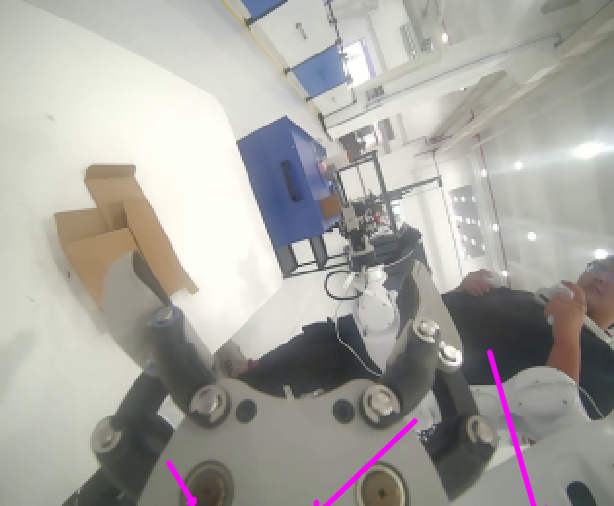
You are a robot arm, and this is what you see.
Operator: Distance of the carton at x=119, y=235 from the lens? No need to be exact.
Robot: 30 centimeters.
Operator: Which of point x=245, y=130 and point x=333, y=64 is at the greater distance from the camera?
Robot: Point x=333, y=64.
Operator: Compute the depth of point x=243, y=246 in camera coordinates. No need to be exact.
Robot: 59 centimeters.
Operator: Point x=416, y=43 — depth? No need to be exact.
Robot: 509 centimeters.
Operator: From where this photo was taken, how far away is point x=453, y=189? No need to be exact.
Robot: 644 centimeters.
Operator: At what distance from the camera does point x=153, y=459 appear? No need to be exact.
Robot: 7 centimeters.
